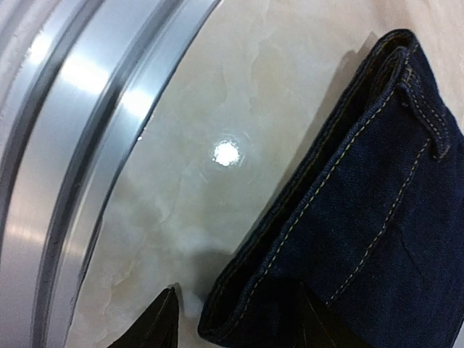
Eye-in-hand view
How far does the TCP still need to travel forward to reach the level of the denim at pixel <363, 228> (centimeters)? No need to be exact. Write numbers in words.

one centimetre

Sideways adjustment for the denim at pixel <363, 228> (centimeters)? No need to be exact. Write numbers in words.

five centimetres right

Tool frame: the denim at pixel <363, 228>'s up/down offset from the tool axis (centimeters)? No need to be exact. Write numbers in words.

three centimetres up

